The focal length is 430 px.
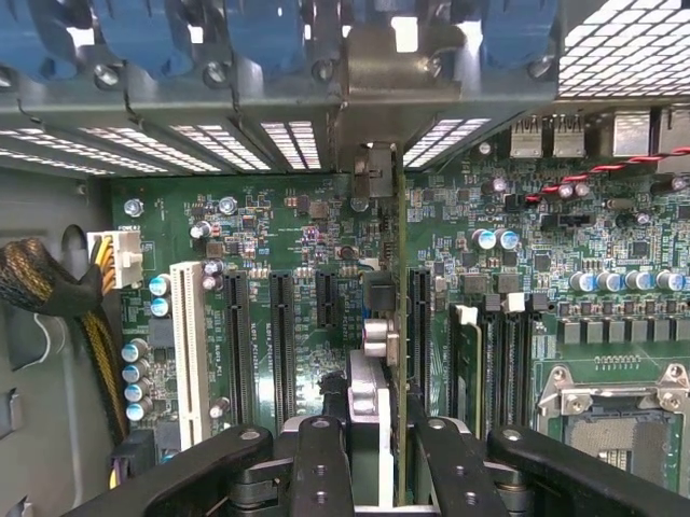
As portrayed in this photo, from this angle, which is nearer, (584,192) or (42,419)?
(42,419)

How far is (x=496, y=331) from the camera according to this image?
0.637 ft

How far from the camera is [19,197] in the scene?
0.143 meters

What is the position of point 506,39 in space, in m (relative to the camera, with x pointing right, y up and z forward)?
(0.028, 0.038, 0.071)

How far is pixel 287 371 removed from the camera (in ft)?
0.643

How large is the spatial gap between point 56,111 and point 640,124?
190 millimetres

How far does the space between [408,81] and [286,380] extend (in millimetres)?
151

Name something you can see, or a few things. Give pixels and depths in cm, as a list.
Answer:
- motherboard (270, 225): 19.1 cm

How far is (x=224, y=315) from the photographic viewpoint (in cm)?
19.3

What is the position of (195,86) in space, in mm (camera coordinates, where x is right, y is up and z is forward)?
(-28, 34, 80)

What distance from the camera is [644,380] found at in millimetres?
200

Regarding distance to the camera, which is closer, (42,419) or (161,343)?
(42,419)

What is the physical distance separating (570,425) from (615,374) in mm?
32

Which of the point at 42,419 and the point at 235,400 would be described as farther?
the point at 235,400

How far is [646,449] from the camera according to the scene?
0.663ft

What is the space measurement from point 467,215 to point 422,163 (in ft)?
0.131

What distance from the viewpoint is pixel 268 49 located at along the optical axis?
72mm

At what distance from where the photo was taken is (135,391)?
0.190 meters
